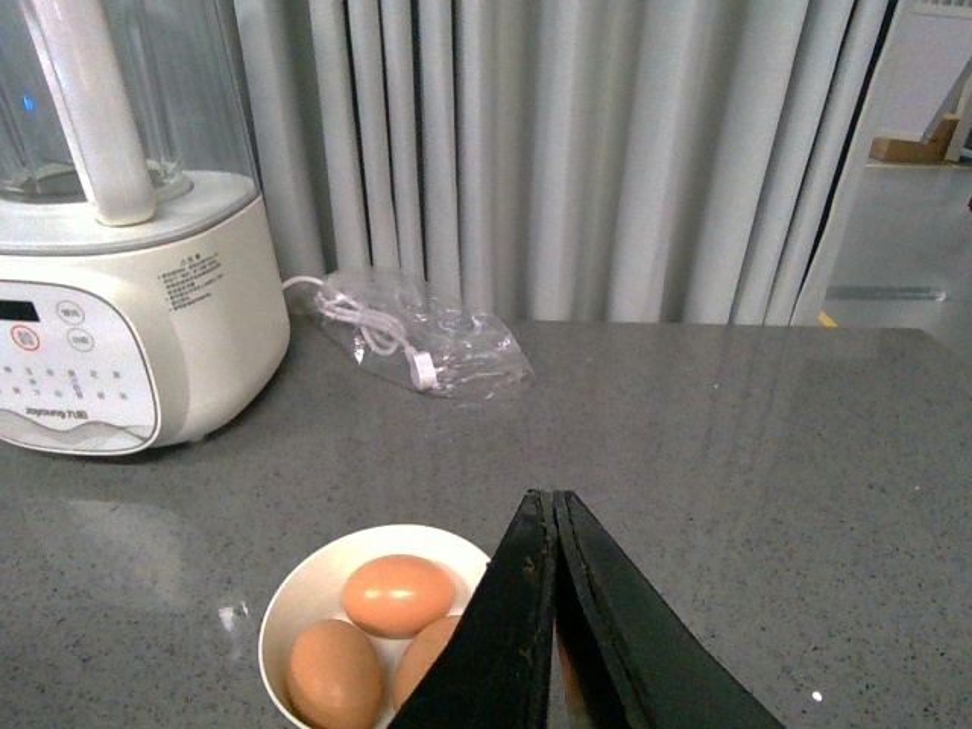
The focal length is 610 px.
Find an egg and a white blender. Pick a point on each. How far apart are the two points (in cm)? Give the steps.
Egg: pixel (336, 690), depth ≈ 26.0 cm
White blender: pixel (146, 327), depth ≈ 38.3 cm
Difference across the image ≈ 22.5 cm
Depth difference = 38.3 − 26.0 = 12.3 cm
Straight-line distance = √(difference across the image² + depth difference²) = √(22.5² + 12.3²) = 25.6 cm
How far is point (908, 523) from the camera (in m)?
0.400
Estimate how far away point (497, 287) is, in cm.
67.5
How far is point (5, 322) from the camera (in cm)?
37.3
